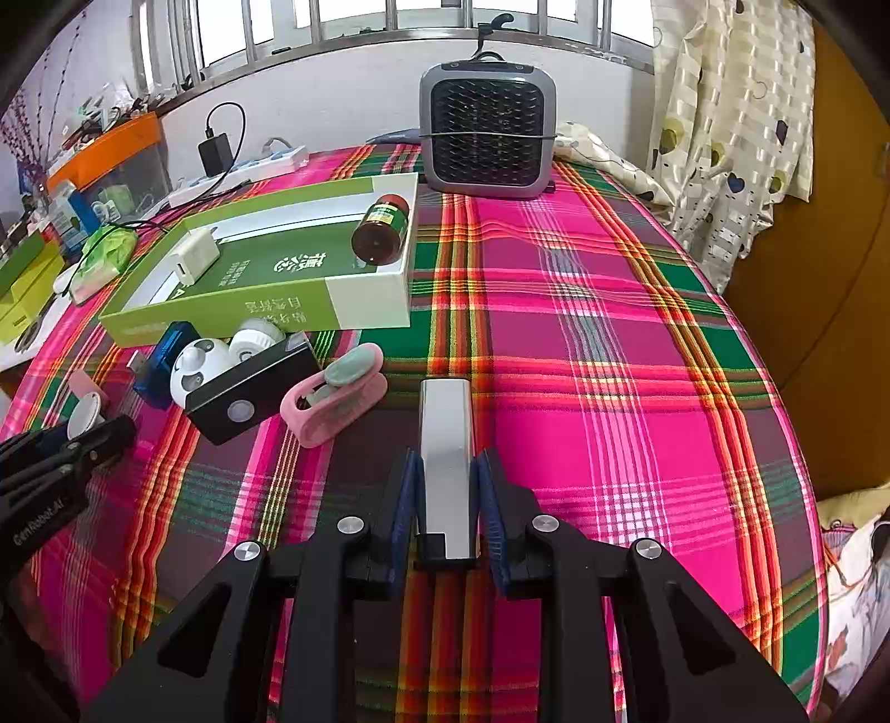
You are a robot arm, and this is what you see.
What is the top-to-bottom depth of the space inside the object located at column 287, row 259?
3 centimeters
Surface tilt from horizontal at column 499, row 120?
85 degrees
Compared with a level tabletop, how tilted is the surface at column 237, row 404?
78 degrees
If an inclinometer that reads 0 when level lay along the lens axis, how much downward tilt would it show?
49 degrees
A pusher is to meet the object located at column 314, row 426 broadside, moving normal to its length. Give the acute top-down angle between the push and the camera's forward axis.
40 degrees
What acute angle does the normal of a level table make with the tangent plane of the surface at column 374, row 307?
0 degrees
